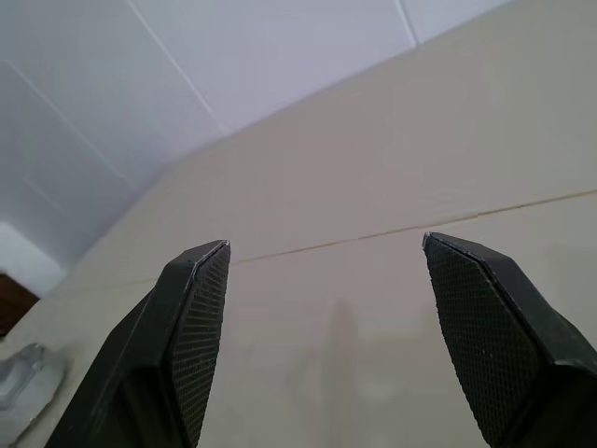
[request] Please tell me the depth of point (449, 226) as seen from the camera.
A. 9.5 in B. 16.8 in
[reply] A
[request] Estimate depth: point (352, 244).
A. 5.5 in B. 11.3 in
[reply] B
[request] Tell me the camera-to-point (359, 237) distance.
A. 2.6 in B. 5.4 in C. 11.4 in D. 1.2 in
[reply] C
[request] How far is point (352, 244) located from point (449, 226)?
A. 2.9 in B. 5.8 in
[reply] A
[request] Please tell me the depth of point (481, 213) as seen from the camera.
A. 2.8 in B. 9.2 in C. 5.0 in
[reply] B
